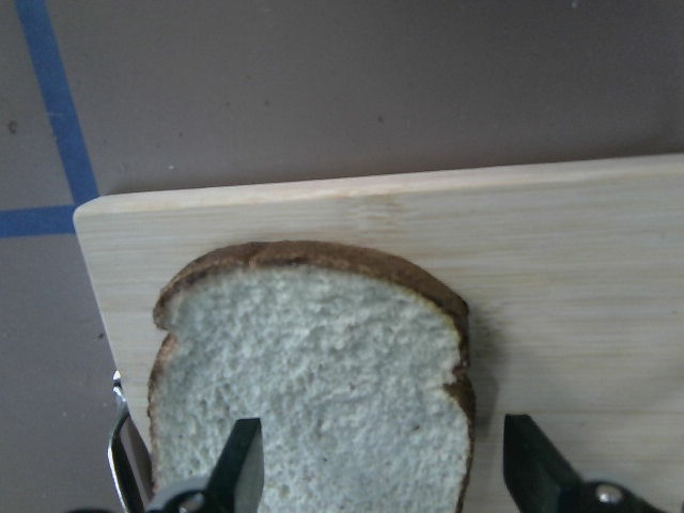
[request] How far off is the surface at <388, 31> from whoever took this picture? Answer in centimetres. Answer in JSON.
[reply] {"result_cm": 13.3}
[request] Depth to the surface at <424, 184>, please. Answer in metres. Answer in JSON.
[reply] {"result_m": 0.133}
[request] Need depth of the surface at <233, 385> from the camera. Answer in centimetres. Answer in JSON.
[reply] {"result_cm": 14.9}
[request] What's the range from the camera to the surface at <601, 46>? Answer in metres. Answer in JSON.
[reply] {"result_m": 0.126}
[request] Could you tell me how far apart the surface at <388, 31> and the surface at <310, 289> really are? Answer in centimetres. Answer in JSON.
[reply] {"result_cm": 7.2}
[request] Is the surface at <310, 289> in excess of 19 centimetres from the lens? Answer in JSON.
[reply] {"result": false}
